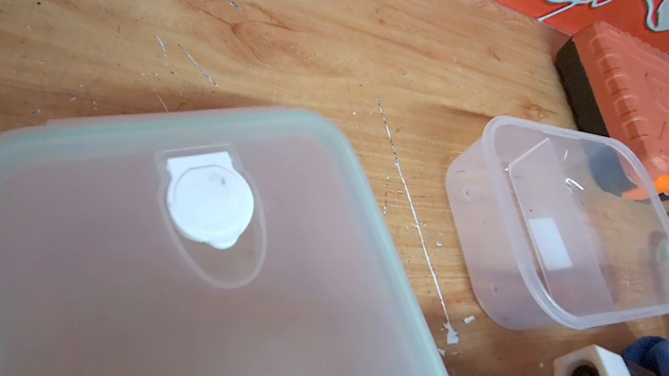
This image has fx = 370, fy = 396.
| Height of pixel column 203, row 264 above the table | 0.0 centimetres. |
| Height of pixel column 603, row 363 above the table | 6.7 centimetres. |
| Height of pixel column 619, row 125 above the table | 4.1 centimetres. |
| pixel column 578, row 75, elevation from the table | 2.2 centimetres. |
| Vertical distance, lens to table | 19.4 centimetres. |
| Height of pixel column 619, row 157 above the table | 5.0 centimetres. |
